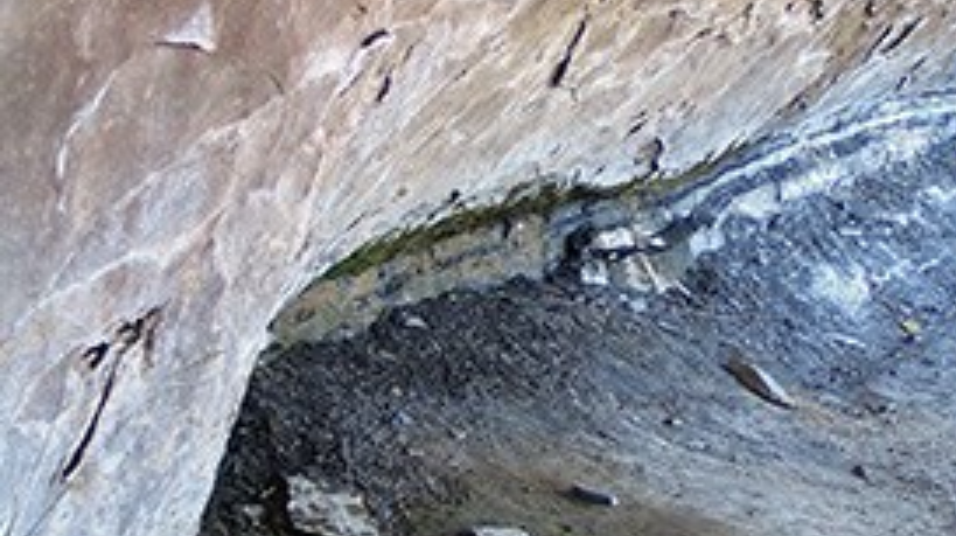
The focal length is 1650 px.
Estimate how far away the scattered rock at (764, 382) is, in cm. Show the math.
Edges: (726, 358), (794, 409)
Actual span ≈ 31.8 cm
Apparent span = sqrt((794 - 726)^2 + (409 - 358)^2) = 85 px
Distance from the camera = focal length * actual span / apparent span = 1650 * 31.8 / 85 = 617.3 cm
